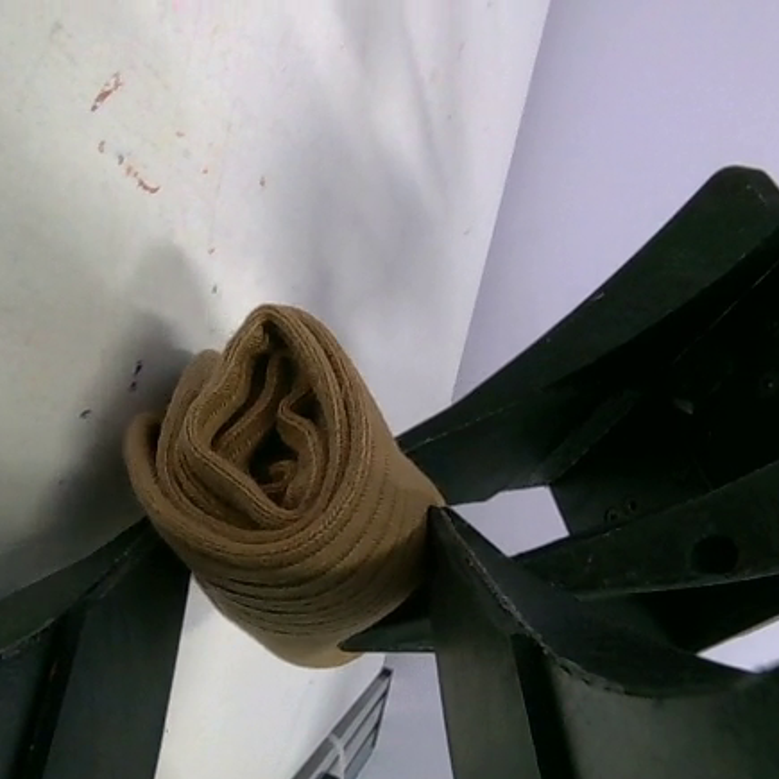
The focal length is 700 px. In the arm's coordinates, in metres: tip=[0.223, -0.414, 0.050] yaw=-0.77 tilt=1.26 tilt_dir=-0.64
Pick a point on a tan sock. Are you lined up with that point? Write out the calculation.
Tan sock: at (283, 475)
Going straight down, the gripper lands at: (306, 517)
Gap right in the picture ≈ -0.013 m
Gap up in the picture ≈ 0.026 m
Picture right, in the arm's axes = (cos(yaw), sin(yaw)) = (cos(-0.77), sin(-0.77)) = (0.718, -0.696)
Picture up, in the arm's axes = (-sin(yaw), cos(yaw)) = (0.696, 0.718)
Move = gap right × picture right + gap up × picture up = -0.013 × (0.718, -0.696) + 0.026 × (0.696, 0.718) = (0.009, 0.028) m
Goal = tip + move = (0.223, -0.414) + (0.009, 0.028) = (0.232, -0.386) m
Length of the move = √(0.009² + 0.028²) = 0.029 m
Lined up (within 0.02 m)? 0.029 ≥ 0.02, so no
